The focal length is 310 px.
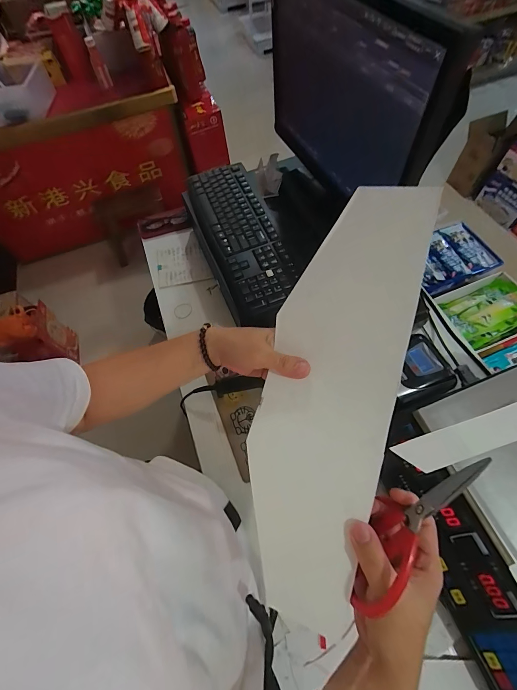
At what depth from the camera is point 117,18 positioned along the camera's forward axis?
127.1 centimetres

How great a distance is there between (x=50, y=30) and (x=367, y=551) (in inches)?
86.31

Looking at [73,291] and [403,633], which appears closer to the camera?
[403,633]

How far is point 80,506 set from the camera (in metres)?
0.21

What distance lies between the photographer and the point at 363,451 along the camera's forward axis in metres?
0.28

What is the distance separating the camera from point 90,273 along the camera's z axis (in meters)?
1.89

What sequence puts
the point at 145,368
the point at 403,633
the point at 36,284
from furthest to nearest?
the point at 36,284 > the point at 145,368 > the point at 403,633

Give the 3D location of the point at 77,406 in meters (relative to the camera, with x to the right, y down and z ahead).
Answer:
(-0.193, 0.063, 0.324)

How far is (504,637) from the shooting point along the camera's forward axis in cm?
40.6

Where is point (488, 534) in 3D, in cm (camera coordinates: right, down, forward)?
(29.4, 24.0, 41.2)

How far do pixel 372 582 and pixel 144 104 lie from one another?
74.69 inches

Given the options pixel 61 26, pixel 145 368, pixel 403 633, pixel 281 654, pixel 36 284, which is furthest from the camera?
pixel 36 284

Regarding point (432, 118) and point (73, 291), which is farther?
point (73, 291)

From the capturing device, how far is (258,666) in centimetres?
34.2

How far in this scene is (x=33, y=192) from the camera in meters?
1.51

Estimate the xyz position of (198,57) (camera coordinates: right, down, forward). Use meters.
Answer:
(-0.303, -1.446, 1.448)

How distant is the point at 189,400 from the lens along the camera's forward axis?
61.6cm

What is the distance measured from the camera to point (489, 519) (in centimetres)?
41.5

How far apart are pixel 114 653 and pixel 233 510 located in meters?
0.30

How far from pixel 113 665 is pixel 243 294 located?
0.49 meters

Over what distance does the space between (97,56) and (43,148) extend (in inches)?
18.99

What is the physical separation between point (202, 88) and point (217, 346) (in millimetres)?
1913

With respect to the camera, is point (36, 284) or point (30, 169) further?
point (36, 284)
